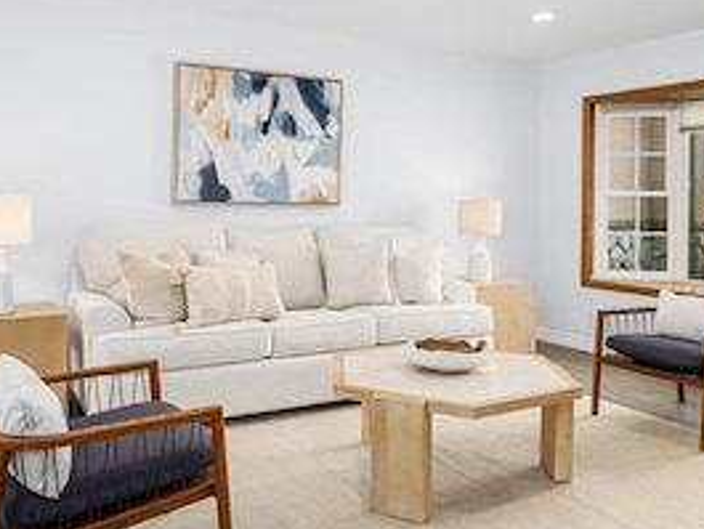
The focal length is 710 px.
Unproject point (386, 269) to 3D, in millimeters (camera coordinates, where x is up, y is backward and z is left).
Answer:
(-33, -4757, -236)

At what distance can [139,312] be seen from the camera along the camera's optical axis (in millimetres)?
3907

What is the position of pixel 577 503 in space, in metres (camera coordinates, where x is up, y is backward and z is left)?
(-0.97, -2.89, -0.92)

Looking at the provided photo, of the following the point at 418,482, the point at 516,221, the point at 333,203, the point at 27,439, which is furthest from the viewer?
the point at 516,221

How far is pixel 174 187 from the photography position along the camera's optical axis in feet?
15.2

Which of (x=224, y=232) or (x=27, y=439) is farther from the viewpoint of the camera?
(x=224, y=232)

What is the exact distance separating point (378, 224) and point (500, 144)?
1.43m

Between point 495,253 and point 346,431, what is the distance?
2.86 m

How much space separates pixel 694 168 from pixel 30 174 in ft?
16.2

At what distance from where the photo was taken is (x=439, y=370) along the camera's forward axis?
314 cm

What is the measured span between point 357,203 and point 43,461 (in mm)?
3723

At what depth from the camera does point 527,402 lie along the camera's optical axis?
9.36ft

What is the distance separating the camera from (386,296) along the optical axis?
4713 mm

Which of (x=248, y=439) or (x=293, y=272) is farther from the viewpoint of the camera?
(x=293, y=272)

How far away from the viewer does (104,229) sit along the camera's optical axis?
4.31 m

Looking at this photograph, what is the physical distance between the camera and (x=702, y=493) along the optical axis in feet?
9.85

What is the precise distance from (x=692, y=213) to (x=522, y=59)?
190 cm

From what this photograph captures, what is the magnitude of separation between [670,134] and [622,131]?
1.20 feet

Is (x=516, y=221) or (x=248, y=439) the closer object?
(x=248, y=439)

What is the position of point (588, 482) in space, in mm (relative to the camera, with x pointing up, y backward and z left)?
(-948, -3102, -1034)

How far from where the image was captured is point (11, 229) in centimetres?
371

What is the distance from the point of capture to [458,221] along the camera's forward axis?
19.0ft

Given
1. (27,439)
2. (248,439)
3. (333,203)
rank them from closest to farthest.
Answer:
(27,439) < (248,439) < (333,203)
